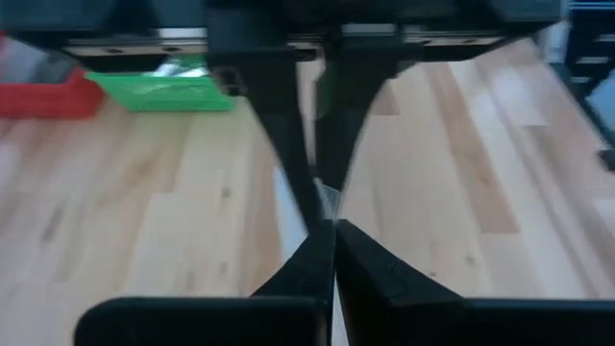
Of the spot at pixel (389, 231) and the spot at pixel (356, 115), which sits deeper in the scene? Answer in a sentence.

The more distant is the spot at pixel (389, 231).

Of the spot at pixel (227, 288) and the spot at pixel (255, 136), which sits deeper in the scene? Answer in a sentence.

The more distant is the spot at pixel (255, 136).

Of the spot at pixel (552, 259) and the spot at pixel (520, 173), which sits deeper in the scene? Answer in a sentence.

The more distant is the spot at pixel (520, 173).

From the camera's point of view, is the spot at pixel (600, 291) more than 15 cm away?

Yep

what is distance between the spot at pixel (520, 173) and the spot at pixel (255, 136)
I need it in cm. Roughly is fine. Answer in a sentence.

I'd say 29 cm.

